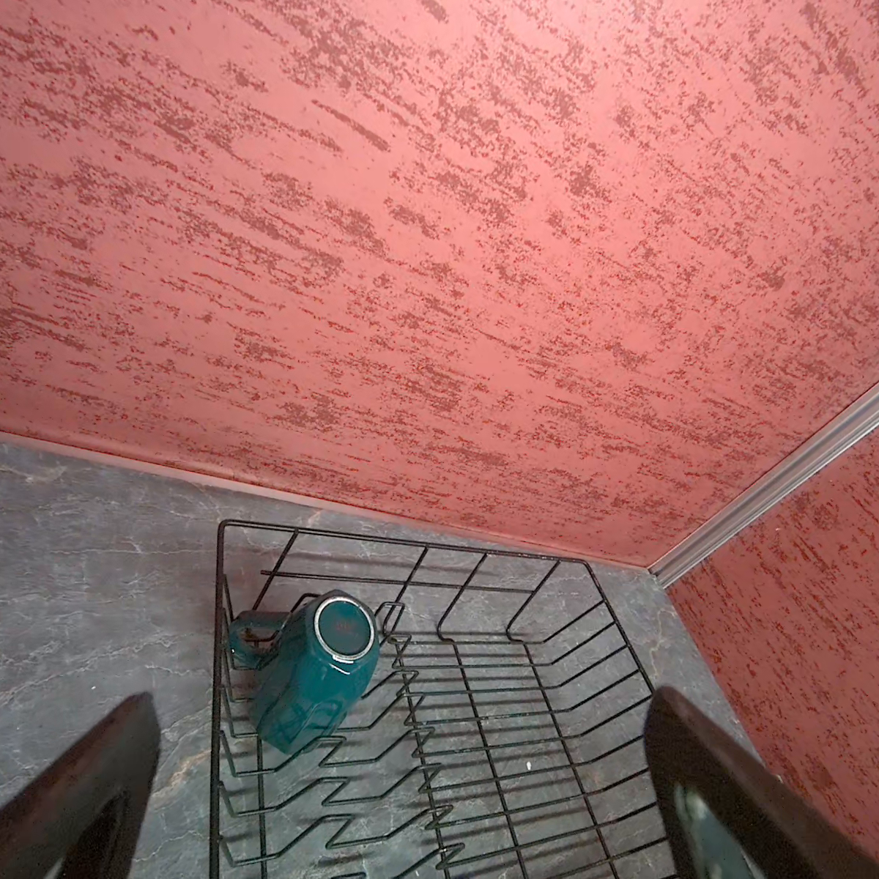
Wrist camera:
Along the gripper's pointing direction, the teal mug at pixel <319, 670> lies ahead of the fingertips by 17.5 centimeters.
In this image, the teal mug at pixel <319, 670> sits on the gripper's left.
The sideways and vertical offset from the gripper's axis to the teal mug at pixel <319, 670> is 5.7 centimeters left and 20.3 centimeters down.
